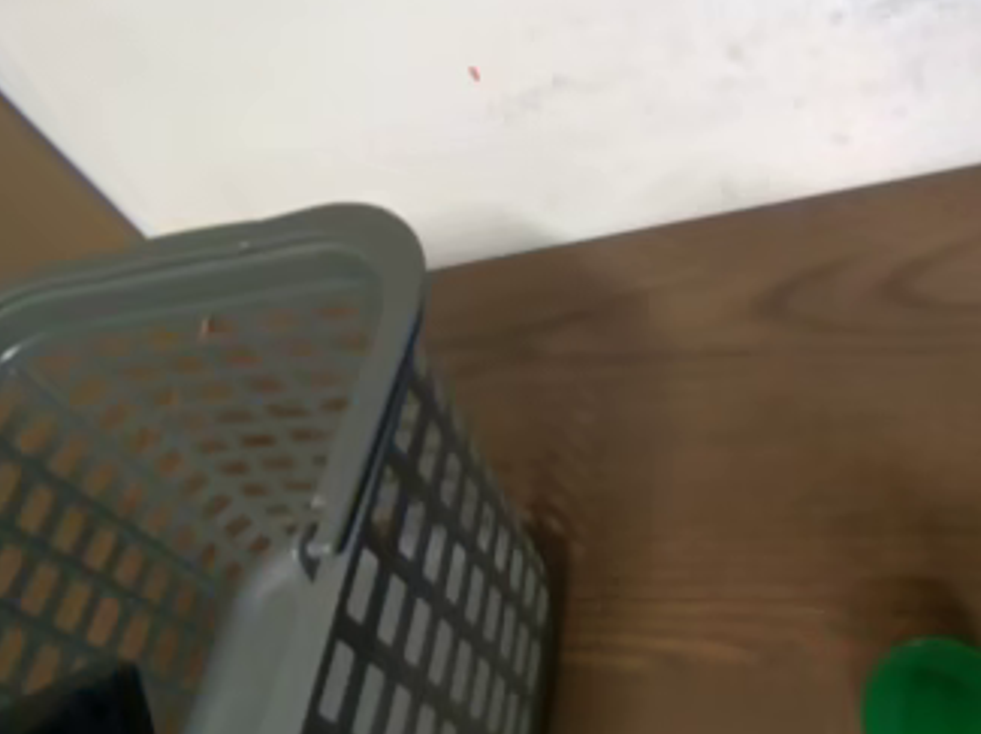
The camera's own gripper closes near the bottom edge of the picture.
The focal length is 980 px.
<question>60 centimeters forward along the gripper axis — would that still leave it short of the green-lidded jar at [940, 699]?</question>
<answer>no</answer>
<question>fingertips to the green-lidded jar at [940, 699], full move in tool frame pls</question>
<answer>right by 14.2 centimeters, down by 23.7 centimeters and forward by 24.2 centimeters</answer>
